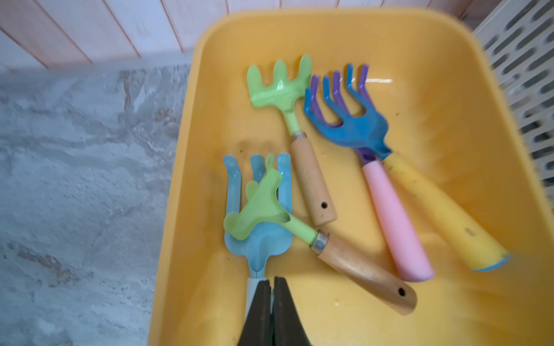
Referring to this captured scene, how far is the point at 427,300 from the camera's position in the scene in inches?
6.61

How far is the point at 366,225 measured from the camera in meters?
0.184

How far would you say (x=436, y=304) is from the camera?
16.7 cm

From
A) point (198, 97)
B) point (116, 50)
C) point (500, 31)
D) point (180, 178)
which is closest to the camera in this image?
point (180, 178)

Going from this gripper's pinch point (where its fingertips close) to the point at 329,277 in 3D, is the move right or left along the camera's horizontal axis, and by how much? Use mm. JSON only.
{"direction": "right", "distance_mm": 50}

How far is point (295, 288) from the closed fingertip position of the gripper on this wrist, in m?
0.085

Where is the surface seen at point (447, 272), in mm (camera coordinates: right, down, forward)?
(158, 80, 174)

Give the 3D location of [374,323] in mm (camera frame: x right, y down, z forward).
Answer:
(86, 115, 162)

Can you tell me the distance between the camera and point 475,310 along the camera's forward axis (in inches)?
6.16

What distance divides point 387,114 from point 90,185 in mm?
332

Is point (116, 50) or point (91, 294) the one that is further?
point (116, 50)

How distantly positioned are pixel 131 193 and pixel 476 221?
12.24 inches

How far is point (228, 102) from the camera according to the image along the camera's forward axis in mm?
212

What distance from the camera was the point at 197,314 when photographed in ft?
0.484

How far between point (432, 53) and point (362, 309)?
0.223 m

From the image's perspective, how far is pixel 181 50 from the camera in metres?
0.270

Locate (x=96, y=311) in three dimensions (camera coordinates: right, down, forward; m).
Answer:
(-0.156, 0.112, 0.172)

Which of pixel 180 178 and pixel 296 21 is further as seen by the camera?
pixel 296 21

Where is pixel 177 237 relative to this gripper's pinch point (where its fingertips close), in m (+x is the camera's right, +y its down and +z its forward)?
(-0.062, -0.013, 0.033)

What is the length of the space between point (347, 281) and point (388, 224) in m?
0.059

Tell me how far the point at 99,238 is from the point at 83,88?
0.600 feet

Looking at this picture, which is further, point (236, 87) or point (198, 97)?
point (236, 87)

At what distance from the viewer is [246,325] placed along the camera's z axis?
2.61 inches

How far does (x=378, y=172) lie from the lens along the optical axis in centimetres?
18.1

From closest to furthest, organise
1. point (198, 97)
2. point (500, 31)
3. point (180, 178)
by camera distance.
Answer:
1. point (180, 178)
2. point (198, 97)
3. point (500, 31)

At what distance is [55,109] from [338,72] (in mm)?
337

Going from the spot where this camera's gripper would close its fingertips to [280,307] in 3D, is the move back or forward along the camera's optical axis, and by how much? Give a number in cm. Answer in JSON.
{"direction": "back", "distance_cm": 2.1}
